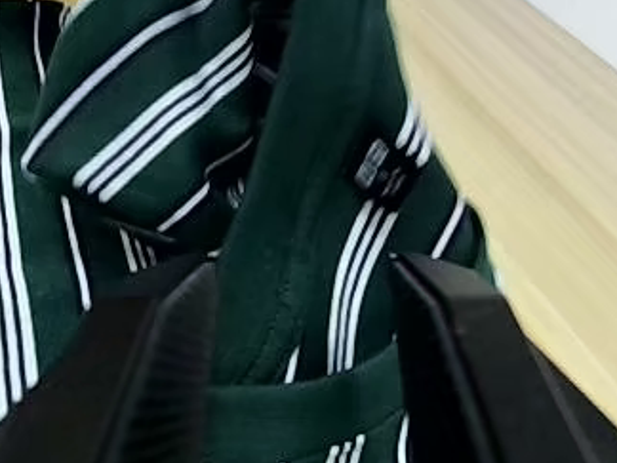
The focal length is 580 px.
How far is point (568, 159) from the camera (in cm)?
44.7
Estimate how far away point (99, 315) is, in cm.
7.6
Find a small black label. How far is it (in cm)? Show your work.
Position in the image: (385, 172)
Endpoints: (367, 198), (397, 149)
Size in pixels = sqrt((397 - 367)**2 + (198 - 149)**2) = 57 px
Actual size ~ 1.4 cm
Distance from the camera = focal length * actual size / size in pixels = 580 * 1.4 / 57 = 14.2 cm
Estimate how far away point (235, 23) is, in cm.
13.9
